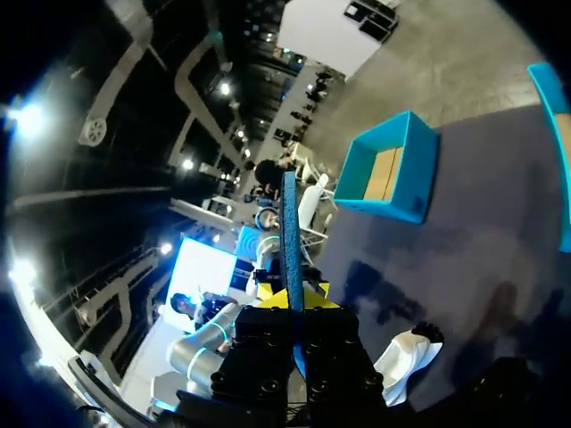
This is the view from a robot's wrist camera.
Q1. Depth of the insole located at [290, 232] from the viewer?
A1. roughly 0.10 meters

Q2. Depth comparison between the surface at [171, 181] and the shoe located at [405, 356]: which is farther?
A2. the surface at [171, 181]

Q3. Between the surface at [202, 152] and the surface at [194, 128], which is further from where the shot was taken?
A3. the surface at [202, 152]

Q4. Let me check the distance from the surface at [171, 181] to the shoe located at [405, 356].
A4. roughly 6.79 meters

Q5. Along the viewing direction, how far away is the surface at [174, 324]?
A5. roughly 1.46 meters

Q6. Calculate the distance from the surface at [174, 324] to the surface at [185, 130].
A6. roughly 5.62 meters

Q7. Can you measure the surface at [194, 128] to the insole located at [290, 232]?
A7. roughly 6.75 meters

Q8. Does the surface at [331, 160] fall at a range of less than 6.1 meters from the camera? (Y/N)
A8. Y

